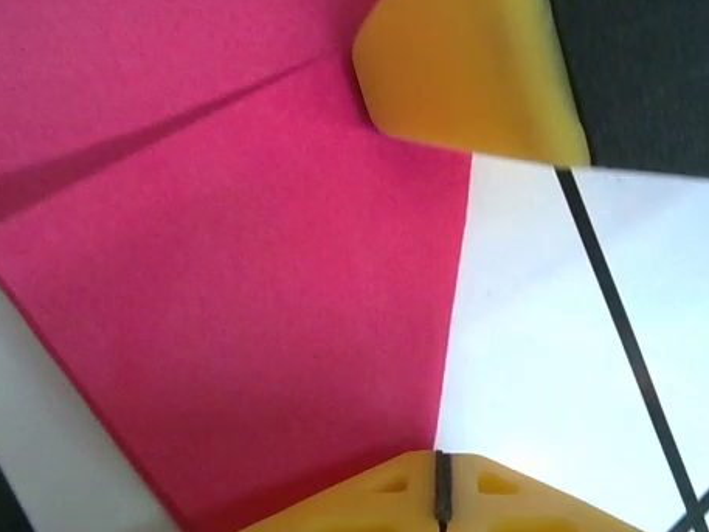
Input: How should the jaws travel relative to themselves to get to the pink sheet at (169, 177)?
a. left 0.037 m, then down 0.046 m, then forward 0.010 m
b. right 0.037 m, then up 0.046 m, then forward 0.010 m
c. left 0.037 m, then up 0.046 m, then forward 0.010 m
d. right 0.037 m, then down 0.046 m, then forward 0.010 m
Output: c
